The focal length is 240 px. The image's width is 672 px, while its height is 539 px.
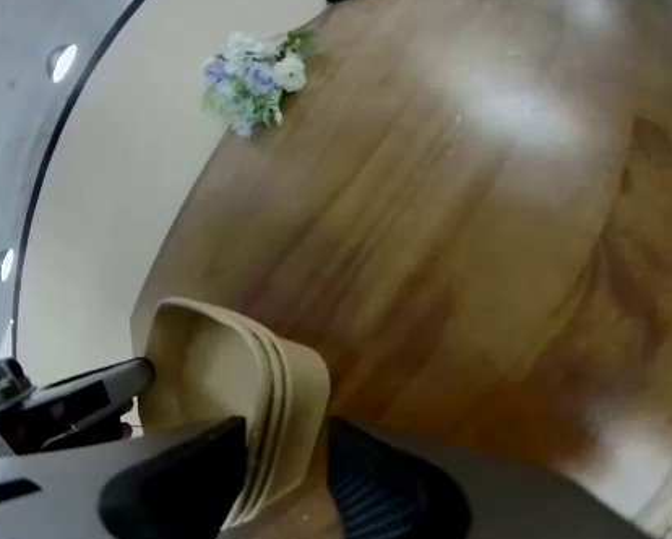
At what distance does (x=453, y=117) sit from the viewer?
0.147 m

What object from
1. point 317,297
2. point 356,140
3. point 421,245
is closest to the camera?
point 421,245

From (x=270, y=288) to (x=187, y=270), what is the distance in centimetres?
18.7

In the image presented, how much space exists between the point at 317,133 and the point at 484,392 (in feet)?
0.783

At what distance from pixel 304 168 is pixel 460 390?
205 millimetres

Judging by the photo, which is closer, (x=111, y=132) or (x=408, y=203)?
(x=408, y=203)

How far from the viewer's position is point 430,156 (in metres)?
0.148

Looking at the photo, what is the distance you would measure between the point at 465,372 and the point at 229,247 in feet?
0.780

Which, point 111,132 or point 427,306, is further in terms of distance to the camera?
point 111,132

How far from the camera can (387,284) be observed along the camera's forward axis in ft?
0.448

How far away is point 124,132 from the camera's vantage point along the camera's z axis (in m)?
0.290

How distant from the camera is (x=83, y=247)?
314 millimetres

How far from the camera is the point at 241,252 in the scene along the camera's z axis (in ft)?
0.757

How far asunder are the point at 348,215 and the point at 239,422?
0.140 meters

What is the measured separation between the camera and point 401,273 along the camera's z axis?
0.134m

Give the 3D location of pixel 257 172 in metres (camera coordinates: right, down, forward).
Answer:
(-0.088, -0.114, 0.268)

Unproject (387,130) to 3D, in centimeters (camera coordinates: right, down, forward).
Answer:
(4.0, -10.3, 17.5)

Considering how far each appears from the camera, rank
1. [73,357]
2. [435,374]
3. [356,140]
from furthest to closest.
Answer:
[73,357]
[356,140]
[435,374]

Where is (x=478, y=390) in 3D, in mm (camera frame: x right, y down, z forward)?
(64, 50, 95)

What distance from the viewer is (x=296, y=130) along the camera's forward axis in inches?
9.81

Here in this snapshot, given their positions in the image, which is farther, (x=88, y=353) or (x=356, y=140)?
(x=88, y=353)

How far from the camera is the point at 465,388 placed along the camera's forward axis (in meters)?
0.098

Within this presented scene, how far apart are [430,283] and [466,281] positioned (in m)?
0.017
